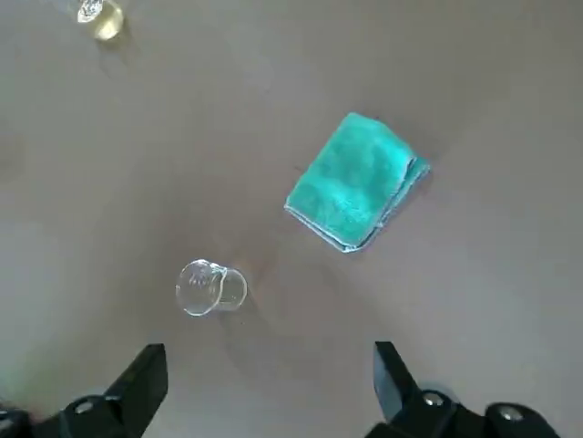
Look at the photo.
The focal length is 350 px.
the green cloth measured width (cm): 14.4
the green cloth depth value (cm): 41.3
